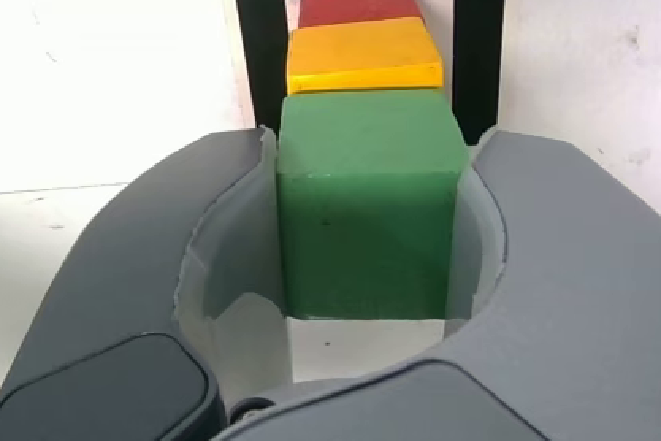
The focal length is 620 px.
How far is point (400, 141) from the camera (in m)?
0.12
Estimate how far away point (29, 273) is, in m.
0.31
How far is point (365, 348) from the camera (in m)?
0.32
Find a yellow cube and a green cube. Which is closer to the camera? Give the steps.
Yellow cube: pixel (373, 53), depth ≈ 16.6 cm
Green cube: pixel (370, 161), depth ≈ 12.0 cm
Compare the depths: 12.0 < 16.6
Answer: green cube
